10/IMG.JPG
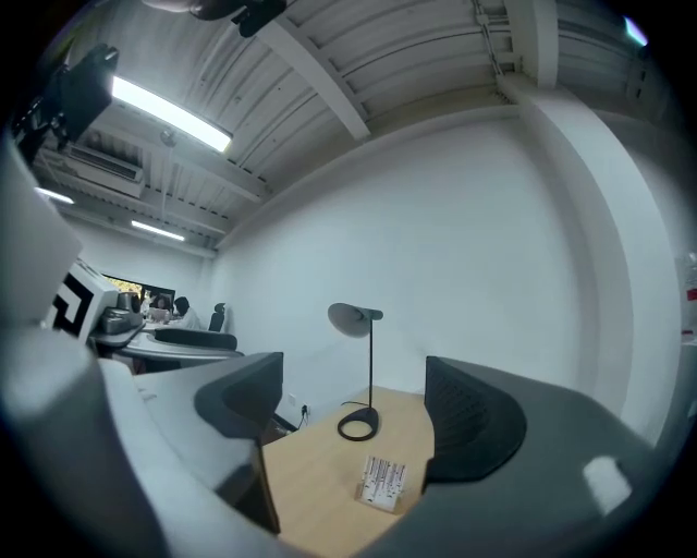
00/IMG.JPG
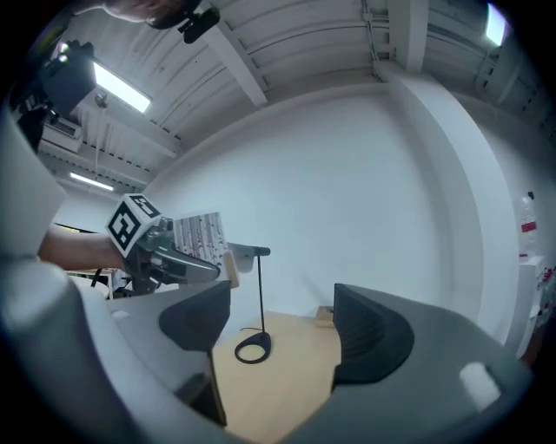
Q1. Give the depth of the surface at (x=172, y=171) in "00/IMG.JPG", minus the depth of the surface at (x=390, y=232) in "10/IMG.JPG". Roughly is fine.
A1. 0.9 m.

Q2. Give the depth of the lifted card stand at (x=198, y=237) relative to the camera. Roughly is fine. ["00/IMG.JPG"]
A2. Approx. 0.2 m.

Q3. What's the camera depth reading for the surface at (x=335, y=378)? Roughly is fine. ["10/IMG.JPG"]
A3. Approx. 1.0 m.

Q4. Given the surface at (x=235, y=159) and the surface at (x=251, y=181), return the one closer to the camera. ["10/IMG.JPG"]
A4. The surface at (x=235, y=159).

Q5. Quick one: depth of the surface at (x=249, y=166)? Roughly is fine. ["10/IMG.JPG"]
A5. Approx. 1.8 m.

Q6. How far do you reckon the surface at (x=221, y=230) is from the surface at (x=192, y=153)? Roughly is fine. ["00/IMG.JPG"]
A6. Approx. 2.1 m.

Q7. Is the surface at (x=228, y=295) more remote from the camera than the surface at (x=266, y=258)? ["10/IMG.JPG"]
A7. Yes.

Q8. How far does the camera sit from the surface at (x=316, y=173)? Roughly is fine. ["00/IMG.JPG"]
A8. Approx. 0.9 m.

